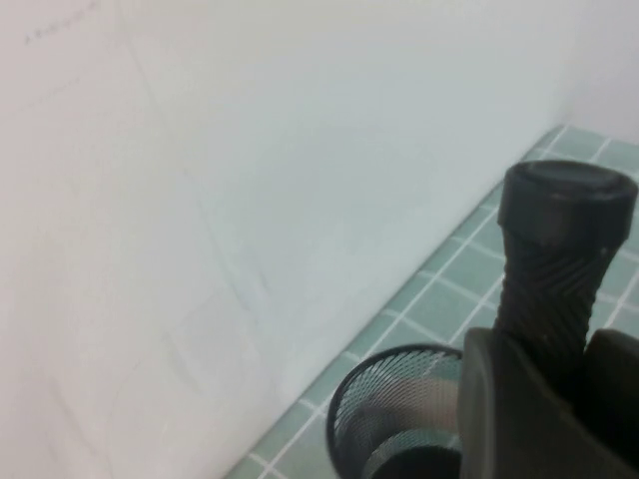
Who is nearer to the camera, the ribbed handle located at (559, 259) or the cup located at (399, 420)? the ribbed handle
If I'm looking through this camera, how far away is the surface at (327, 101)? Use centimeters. roughly 33.2 cm
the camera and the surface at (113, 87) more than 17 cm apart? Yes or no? yes
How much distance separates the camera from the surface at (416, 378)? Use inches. roughly 12.8 in
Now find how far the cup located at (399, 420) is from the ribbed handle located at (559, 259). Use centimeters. roughly 25.4 cm
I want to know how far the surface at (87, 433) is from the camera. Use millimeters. roughly 299 mm
